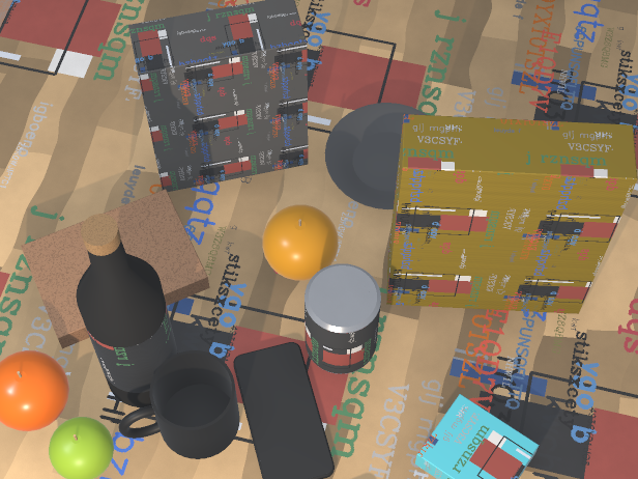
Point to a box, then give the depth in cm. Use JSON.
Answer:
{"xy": [225, 91], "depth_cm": 123.0}

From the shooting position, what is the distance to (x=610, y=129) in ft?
3.56

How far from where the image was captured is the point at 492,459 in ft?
3.91

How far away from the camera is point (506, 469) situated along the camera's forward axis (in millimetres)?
1188

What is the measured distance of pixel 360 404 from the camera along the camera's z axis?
4.102ft

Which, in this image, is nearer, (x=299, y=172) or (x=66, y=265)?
(x=66, y=265)

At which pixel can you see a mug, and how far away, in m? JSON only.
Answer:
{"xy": [190, 403], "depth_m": 1.246}

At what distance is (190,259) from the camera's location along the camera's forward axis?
1298 mm

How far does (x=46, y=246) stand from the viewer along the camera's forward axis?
1305mm

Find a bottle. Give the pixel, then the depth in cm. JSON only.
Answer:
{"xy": [123, 312], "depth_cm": 107.3}

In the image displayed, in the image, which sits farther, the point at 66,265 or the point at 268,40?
the point at 66,265

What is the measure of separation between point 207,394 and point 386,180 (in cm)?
31.5

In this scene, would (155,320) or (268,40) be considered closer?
(155,320)

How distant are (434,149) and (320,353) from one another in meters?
0.27

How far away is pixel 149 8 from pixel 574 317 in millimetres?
627

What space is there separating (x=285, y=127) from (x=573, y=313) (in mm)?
362

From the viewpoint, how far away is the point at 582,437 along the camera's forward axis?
1.24 metres

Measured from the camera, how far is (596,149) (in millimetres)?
1073

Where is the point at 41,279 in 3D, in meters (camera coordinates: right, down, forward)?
(-0.288, 0.041, 1.286)

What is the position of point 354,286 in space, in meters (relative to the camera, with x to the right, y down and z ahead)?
(0.034, 0.045, 1.191)
